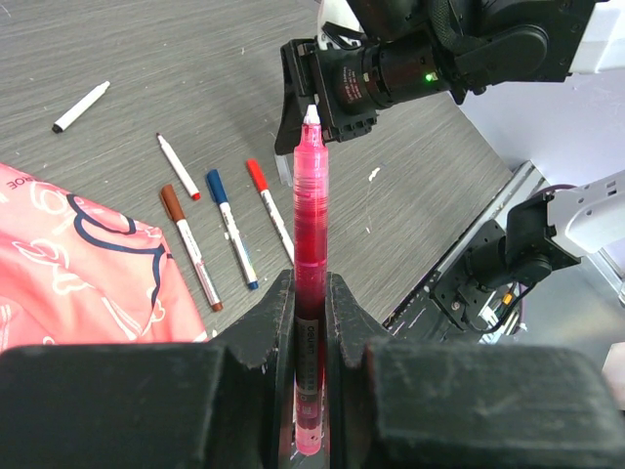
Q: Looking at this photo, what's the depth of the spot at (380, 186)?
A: 21.3 in
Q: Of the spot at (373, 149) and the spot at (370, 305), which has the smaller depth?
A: the spot at (370, 305)
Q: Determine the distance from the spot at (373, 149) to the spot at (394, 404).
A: 21.8 in
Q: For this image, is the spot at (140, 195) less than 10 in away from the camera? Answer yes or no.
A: no
